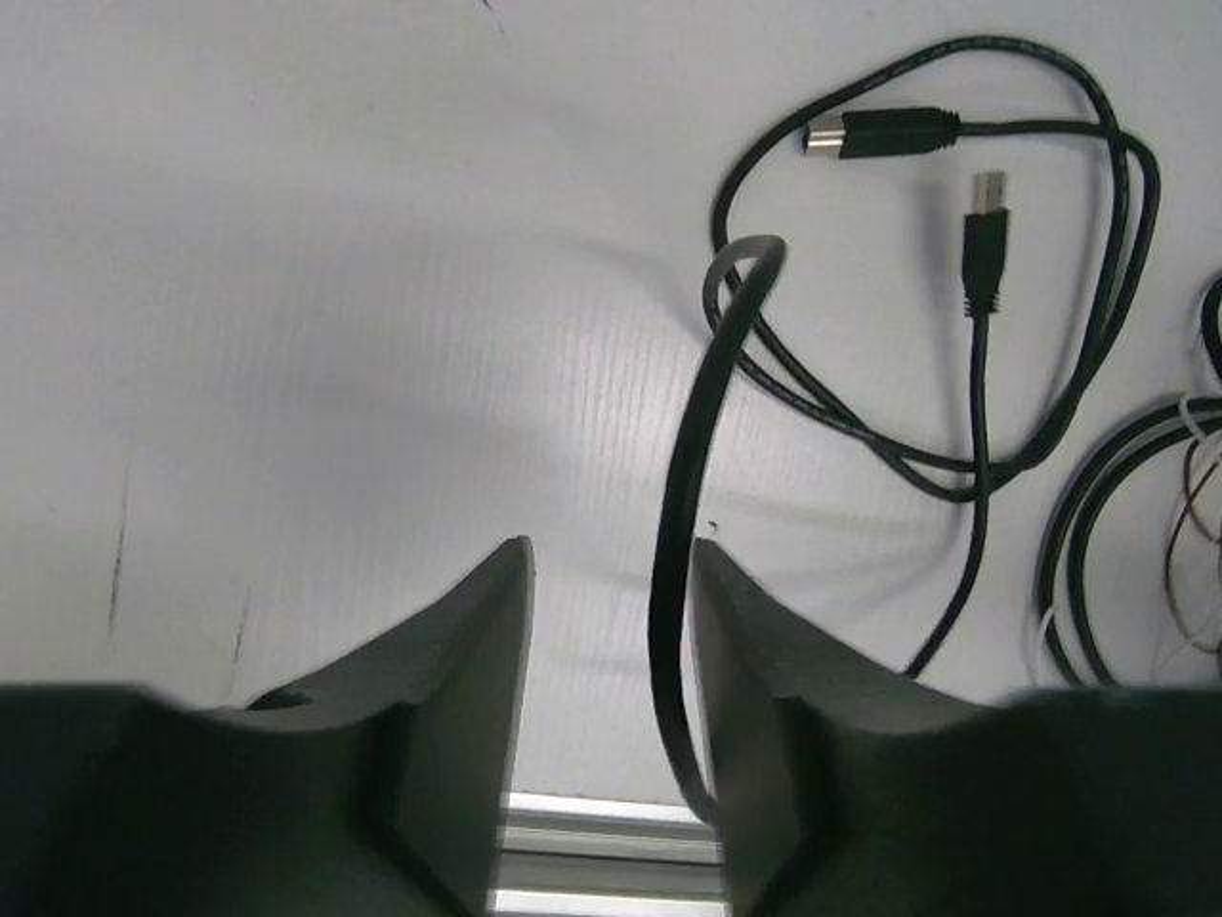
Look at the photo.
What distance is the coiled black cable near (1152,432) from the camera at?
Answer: In this image, the depth of the coiled black cable near (1152,432) is roughly 30.8 cm.
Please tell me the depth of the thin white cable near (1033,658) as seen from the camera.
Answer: The photo places the thin white cable near (1033,658) at a depth of 31.5 cm.
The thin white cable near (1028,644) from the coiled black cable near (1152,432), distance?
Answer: A straight line from the thin white cable near (1028,644) to the coiled black cable near (1152,432) would be 10.2 cm long.
